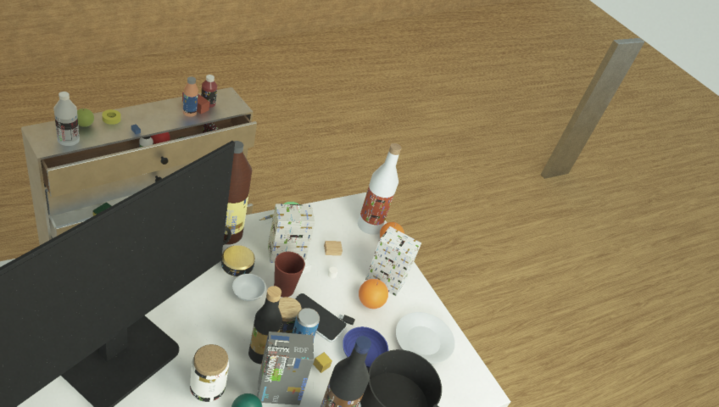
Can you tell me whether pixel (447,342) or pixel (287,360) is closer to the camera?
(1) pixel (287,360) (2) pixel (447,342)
1
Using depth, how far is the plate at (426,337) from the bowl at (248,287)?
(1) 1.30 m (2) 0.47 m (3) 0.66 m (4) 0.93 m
2
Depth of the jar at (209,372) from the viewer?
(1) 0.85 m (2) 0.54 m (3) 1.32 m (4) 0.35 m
3
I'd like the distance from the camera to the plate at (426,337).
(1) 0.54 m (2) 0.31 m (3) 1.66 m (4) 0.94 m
3
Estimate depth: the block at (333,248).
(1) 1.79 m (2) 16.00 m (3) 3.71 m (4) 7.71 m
1
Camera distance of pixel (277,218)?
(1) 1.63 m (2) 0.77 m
1
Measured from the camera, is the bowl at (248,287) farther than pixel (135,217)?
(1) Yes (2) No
1
